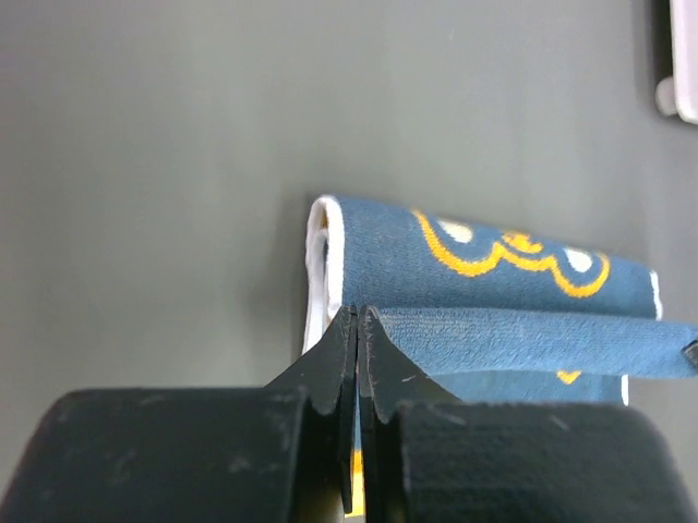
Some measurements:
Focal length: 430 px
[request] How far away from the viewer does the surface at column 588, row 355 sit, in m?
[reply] 0.216 m.
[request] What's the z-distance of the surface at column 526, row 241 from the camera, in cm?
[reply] Close to 25.0 cm.
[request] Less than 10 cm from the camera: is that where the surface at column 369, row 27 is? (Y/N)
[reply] N
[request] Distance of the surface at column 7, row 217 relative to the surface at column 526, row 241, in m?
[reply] The distance is about 0.247 m.
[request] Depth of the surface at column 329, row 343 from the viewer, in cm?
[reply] 10.6 cm from the camera.
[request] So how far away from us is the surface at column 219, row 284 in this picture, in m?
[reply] It's roughly 0.189 m from the lens.
